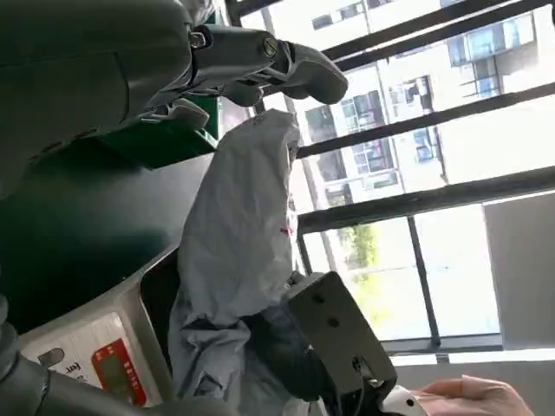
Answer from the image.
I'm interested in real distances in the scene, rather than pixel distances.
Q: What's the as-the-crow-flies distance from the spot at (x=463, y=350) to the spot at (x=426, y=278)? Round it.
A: 2 ft.
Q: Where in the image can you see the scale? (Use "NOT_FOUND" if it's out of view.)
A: (x=89, y=347)
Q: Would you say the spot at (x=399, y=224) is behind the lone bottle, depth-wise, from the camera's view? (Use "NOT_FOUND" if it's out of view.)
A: NOT_FOUND
